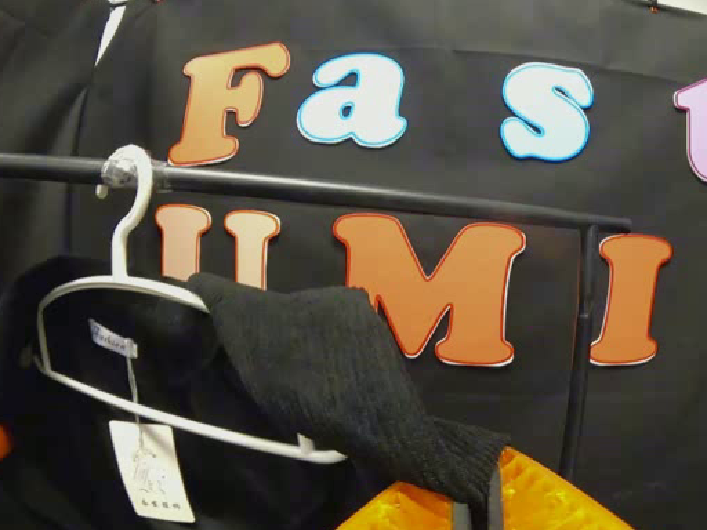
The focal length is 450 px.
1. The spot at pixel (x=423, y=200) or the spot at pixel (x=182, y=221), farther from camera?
The spot at pixel (x=182, y=221), by depth.
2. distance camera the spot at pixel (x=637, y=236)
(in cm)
The camera is 78.3cm from the spot at pixel (x=637, y=236).
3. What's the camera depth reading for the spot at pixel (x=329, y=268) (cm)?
About 90.7cm.
